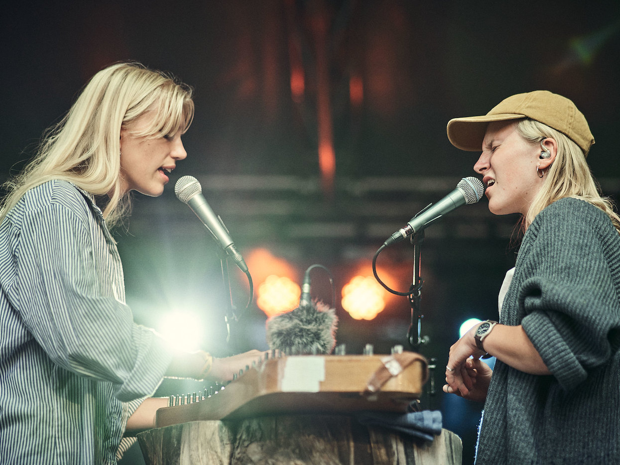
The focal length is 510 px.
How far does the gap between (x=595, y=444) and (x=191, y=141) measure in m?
4.49

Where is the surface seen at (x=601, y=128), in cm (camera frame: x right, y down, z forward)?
(284, -101, 490)

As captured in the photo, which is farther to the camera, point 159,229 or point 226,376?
point 159,229

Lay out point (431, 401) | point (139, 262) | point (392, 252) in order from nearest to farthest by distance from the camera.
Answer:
point (431, 401), point (139, 262), point (392, 252)

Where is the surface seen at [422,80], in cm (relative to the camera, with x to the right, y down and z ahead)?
(101, -136, 453)

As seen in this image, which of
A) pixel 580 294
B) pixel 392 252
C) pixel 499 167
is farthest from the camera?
pixel 392 252

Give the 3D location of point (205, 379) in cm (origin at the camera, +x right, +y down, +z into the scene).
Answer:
(-34, 47, 164)

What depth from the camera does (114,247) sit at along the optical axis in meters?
1.84

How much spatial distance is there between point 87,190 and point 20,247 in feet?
1.07

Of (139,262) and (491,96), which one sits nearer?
(491,96)

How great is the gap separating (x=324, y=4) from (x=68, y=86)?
7.41 ft

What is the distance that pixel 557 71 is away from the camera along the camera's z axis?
4.32 m

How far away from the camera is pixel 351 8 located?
3.70m

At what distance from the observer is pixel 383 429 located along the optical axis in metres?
1.48

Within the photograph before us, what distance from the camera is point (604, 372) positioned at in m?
1.48

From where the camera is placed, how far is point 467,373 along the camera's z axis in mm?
1890

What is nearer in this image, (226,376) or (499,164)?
(226,376)

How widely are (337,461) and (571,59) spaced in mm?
4036

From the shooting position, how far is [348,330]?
22.6ft

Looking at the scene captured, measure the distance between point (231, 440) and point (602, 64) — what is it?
14.1 ft

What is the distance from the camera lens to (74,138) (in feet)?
6.09

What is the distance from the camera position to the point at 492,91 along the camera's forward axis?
4634mm

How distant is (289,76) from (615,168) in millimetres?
3783
